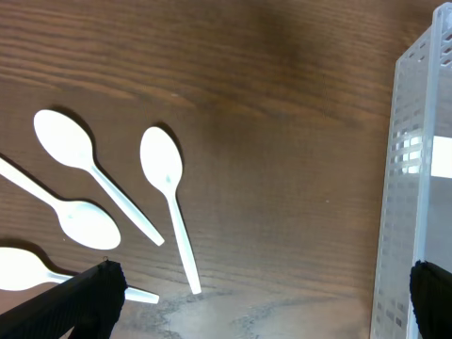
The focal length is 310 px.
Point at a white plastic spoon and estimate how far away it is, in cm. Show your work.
Position in the image: (64, 137)
Opposite edges: (37, 113), (162, 238)
Size in the image = √((162 − 37)² + (238 − 113)²) = 177 px
Actual size ≈ 17.0 cm
Depth = focal length × actual size / size in the image = 310 × 17.0 / 177 = 29.8 cm
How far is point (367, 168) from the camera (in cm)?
33.3
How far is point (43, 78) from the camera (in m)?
0.301
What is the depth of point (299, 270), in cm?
31.6
